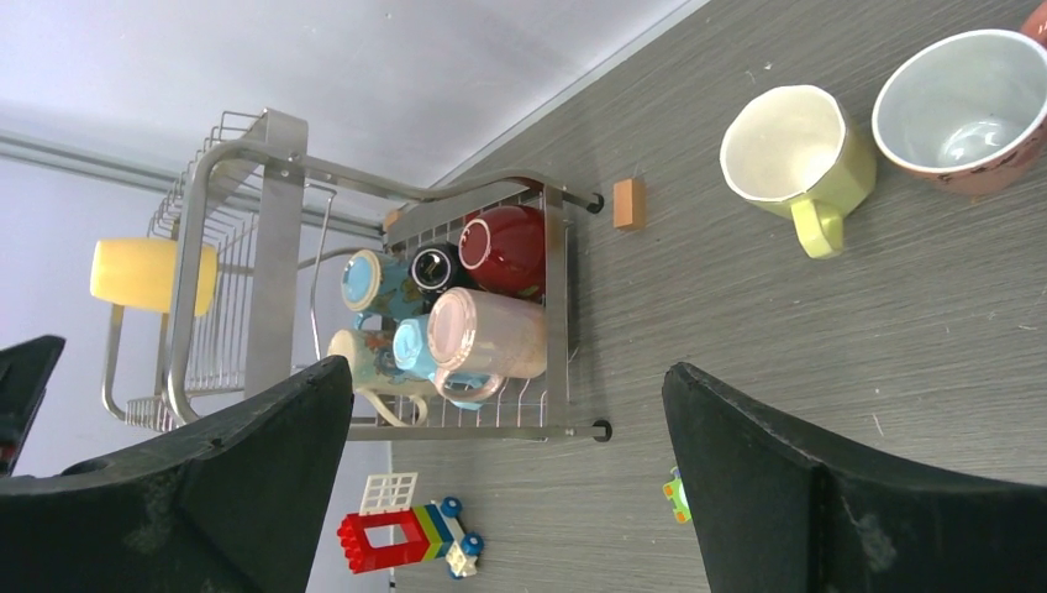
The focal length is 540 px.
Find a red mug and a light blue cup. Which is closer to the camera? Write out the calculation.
Red mug: pixel (503, 235), depth ≈ 57.8 cm
Light blue cup: pixel (379, 289), depth ≈ 69.9 cm
Comparison: 57.8 < 69.9
Answer: red mug
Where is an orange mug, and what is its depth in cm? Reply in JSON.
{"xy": [961, 101], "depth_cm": 35.1}
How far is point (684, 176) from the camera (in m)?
0.551
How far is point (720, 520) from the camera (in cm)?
10.8
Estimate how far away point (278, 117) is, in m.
0.401
